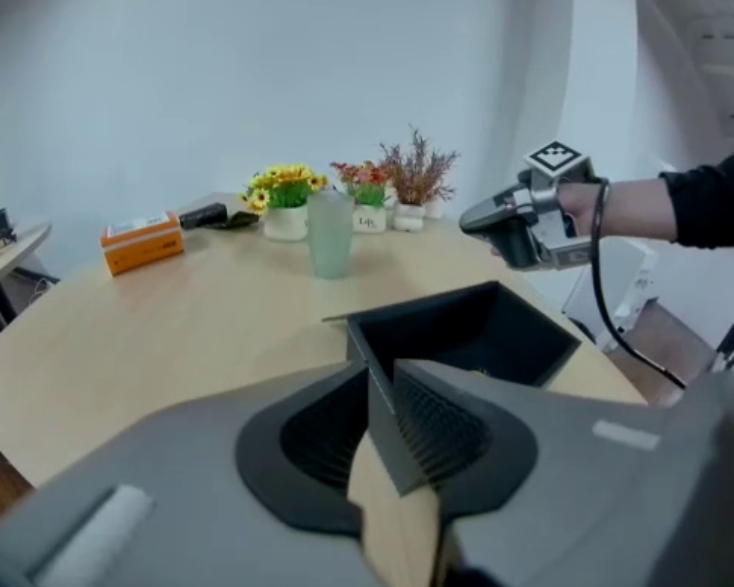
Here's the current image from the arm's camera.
Question: How far from the camera would you say pixel (x=374, y=259) is?
[A] 27.9 centimetres
[B] 9.3 centimetres
[C] 48.2 centimetres
[D] 16.1 centimetres
Answer: [C]

Question: What's the depth to pixel (x=265, y=88)?
[A] 37.0 centimetres
[B] 61.0 centimetres
Answer: [B]

Question: What's the distance to pixel (x=548, y=356) from the camera position?
[A] 41.9 centimetres
[B] 21.2 centimetres
[C] 29.8 centimetres
Answer: [B]

Question: How far off is pixel (x=253, y=268) from pixel (x=265, y=88)?
[A] 40.7 centimetres
[B] 140.4 centimetres
[C] 75.6 centimetres
[D] 261.0 centimetres
Answer: [C]

Question: In the actual world, pixel (x=374, y=259) is how far from pixel (x=565, y=238)?
[A] 18.6 centimetres
[B] 9.8 centimetres
[C] 35.0 centimetres
Answer: [C]

Question: Could you work out the distance between pixel (x=548, y=356) and pixel (x=507, y=336)?
[A] 2.8 centimetres
[B] 5.9 centimetres
Answer: [B]

Question: does pixel (x=565, y=238) sit closer to the lens than pixel (x=495, y=238) does
[A] No
[B] Yes
Answer: [B]

Question: In this image, which is closer: pixel (x=253, y=268) or pixel (x=507, y=336)?
[A] pixel (x=253, y=268)
[B] pixel (x=507, y=336)
Answer: [B]

